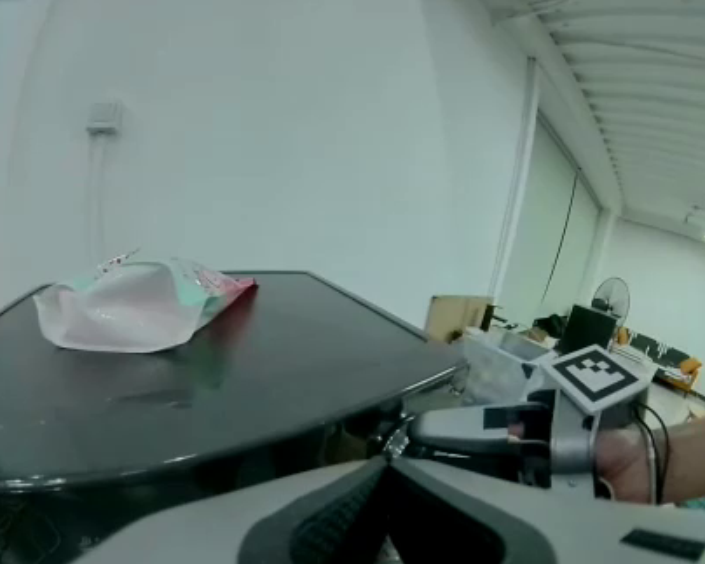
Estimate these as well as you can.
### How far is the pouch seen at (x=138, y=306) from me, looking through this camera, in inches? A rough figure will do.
8in or so.

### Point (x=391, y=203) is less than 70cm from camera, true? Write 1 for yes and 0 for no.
0

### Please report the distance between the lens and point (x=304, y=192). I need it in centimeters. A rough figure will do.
87cm or so.

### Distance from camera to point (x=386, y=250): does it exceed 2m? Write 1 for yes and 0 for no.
0

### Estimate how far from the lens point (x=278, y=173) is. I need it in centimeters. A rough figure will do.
Approximately 82cm.

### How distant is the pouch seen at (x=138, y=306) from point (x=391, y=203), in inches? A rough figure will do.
The distance is about 39in.

